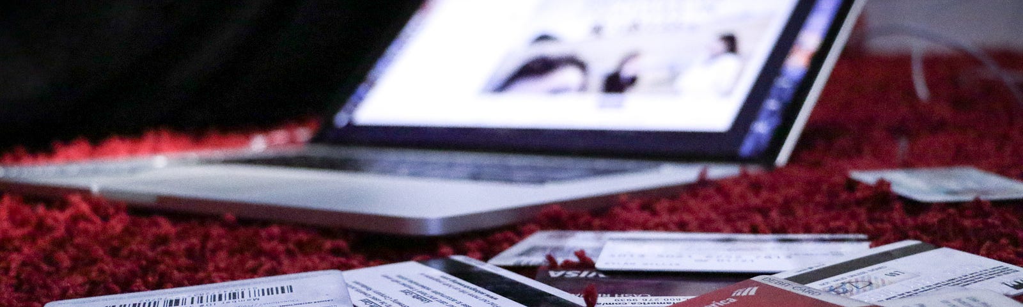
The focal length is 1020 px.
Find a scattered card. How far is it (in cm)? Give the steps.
Pixel: (726, 251)
Edges: (598, 257), (869, 247)
Span in pixels = sqrt((869 - 598)^2 + (257 - 247)^2) = 271 px
True span ≈ 6.9 cm
Distance = focal length * true span / span in pixels = 1020 * 6.9 / 271 = 26.0 cm
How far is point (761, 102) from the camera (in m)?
0.373
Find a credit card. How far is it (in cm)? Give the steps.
Pixel: (598, 240)
Edges: (488, 261), (866, 236)
Span in pixels = sqrt((866 - 488)^2 + (261 - 236)^2) = 379 px
True span ≈ 10.2 cm
Distance = focal length * true span / span in pixels = 1020 * 10.2 / 379 = 27.5 cm
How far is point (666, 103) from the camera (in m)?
0.402
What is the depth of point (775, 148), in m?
0.374
